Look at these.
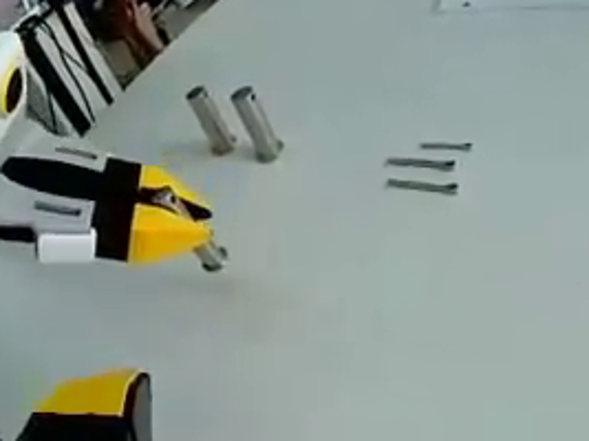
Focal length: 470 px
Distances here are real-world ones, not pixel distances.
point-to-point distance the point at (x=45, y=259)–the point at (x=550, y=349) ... 258mm.
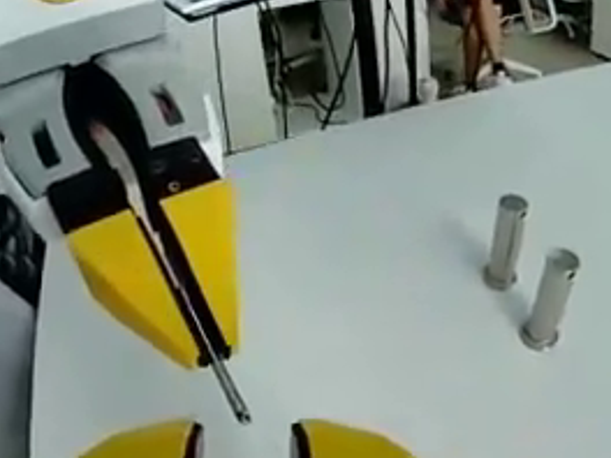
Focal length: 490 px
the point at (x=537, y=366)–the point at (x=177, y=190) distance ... 244mm.
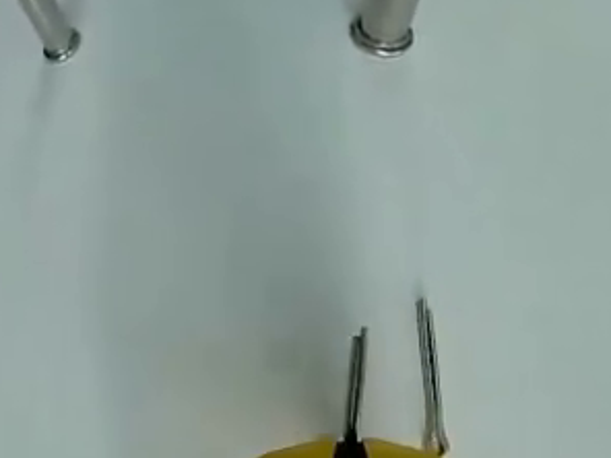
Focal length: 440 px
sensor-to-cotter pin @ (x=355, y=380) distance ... 130mm.
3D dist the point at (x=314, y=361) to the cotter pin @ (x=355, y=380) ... 14mm.
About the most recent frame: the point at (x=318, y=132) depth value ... 156mm.
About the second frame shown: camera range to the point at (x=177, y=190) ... 140mm.
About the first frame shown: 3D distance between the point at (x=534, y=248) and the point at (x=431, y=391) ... 105mm.
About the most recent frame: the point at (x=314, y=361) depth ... 132mm.
